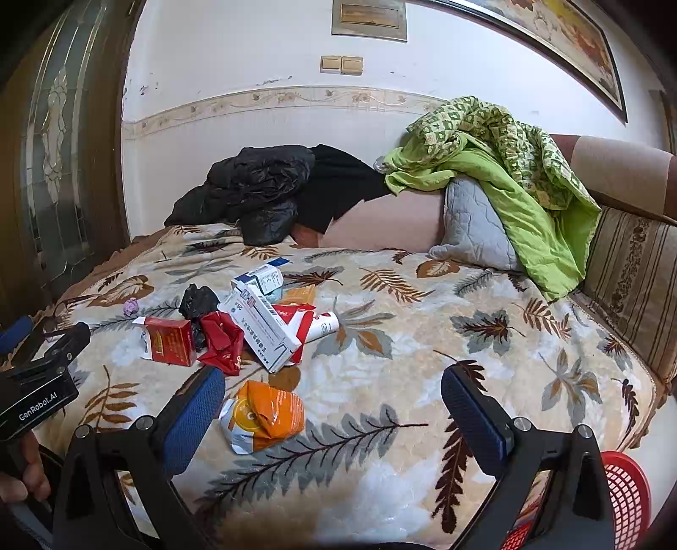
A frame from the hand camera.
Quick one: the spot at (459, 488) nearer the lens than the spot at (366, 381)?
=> yes
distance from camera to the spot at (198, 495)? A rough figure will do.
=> It's 15 cm away.
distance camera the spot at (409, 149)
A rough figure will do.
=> I'd estimate 80 cm.
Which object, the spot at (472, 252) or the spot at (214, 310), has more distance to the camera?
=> It's the spot at (472, 252).
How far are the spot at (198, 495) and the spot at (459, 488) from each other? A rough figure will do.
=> About 23 cm.
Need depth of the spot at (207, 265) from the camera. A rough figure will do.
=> About 57 cm from the camera.
